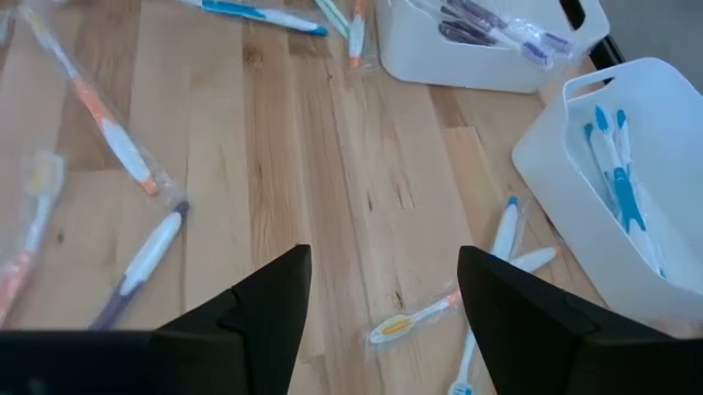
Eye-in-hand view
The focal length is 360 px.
finger alignment to the yellow-orange toothbrush at (412, 319) (m) ... right 0.033 / down 0.114
the yellow-orange toothbrush at (412, 319) approach-axis distance ahead of gripper (m) ... 0.112
